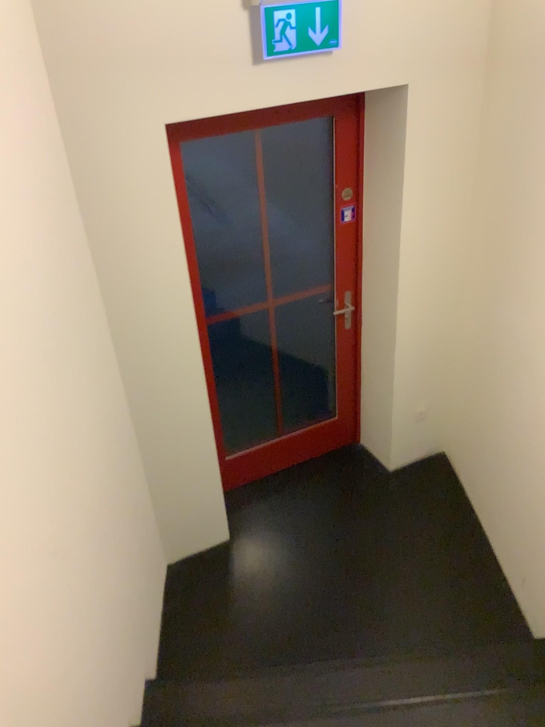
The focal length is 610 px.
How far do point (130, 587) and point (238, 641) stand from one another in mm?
658

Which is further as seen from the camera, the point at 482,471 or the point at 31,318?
the point at 482,471

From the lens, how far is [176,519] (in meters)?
3.00

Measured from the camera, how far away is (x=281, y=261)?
4062mm

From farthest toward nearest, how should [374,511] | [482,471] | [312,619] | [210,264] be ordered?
[210,264]
[374,511]
[482,471]
[312,619]

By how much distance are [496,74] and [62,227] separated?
178cm

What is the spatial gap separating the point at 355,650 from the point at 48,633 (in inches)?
62.1

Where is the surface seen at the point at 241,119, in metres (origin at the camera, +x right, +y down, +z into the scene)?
(-0.12, -0.91, 2.35)

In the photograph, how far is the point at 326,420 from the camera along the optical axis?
3.72 meters

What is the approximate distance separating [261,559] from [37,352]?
76.9 inches

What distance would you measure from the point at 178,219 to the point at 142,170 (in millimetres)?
280

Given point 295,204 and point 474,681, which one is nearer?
point 474,681

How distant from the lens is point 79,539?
5.80 ft

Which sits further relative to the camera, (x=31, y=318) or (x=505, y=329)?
(x=505, y=329)

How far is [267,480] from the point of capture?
3596mm

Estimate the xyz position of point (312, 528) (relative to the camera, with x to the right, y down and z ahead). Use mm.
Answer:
(220, 926, 3273)

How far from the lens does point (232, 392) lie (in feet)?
14.5

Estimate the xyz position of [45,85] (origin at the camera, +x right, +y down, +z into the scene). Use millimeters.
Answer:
(-695, -831, 1875)

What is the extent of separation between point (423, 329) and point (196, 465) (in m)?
1.36

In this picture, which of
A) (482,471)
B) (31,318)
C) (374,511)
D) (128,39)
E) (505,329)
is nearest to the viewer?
(31,318)

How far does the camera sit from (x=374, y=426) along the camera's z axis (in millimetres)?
3627

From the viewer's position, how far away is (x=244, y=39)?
6.90 ft

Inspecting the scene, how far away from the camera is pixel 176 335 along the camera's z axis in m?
2.54
